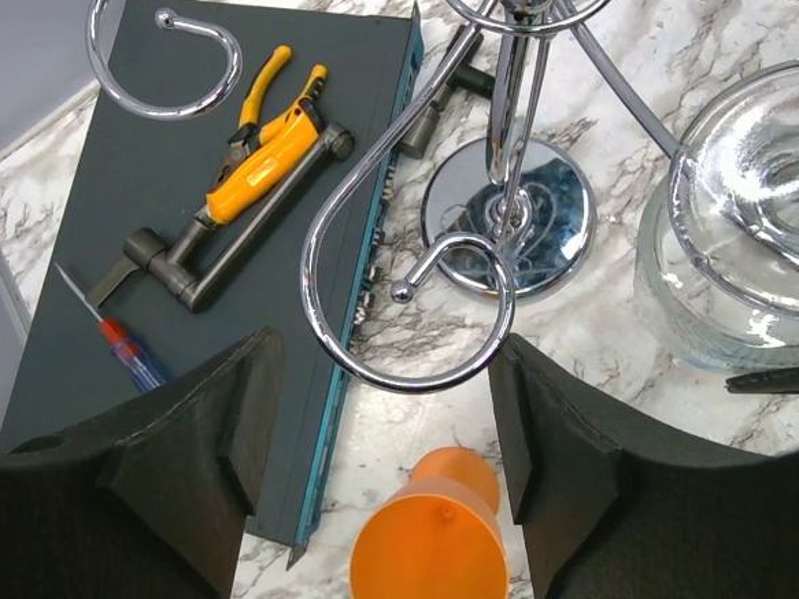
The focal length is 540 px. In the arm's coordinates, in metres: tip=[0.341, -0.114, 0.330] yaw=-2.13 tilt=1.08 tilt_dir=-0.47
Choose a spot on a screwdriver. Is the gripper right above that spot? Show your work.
Screwdriver: pixel (147, 373)
Going straight down, the gripper lands at: (462, 373)
Error right in the picture: about -0.251 m
Error up in the picture: about -0.002 m
Picture right, in the arm's axes = (cos(yaw), sin(yaw)) = (cos(-2.13), sin(-2.13)) = (-0.531, -0.848)
Picture up, in the arm's axes = (-sin(yaw), cos(yaw)) = (0.848, -0.531)
Move = error right * picture right + error up * picture up = -0.251 * (-0.531, -0.848) + (-0.002) * (0.848, -0.531) = (0.132, 0.214) m
Goal = tip + move = (0.341, -0.114) + (0.132, 0.214) = (0.473, 0.100) m
Distance to move = sqrt(0.132^2 + 0.214^2) = 0.251 m
Lined up (within 0.02 m)? 0.251 >= 0.02, so no
